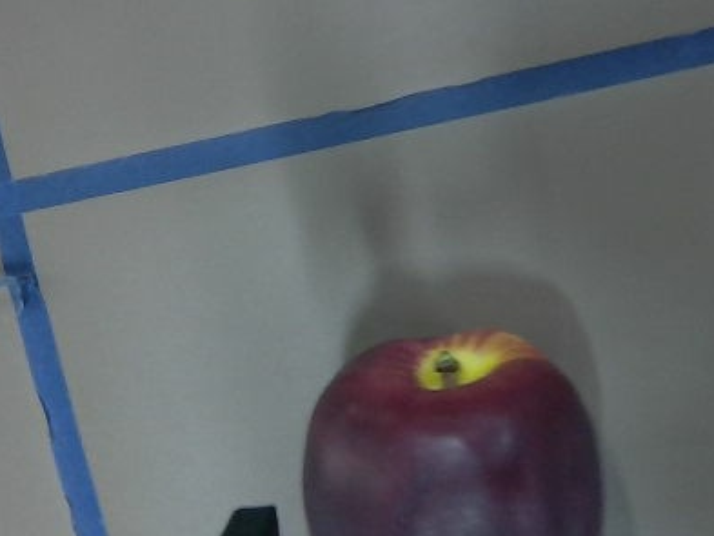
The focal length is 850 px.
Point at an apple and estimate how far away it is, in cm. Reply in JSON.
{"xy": [455, 480], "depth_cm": 19.5}
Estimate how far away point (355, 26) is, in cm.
24.7
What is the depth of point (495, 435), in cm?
20.0
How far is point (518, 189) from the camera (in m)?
0.252
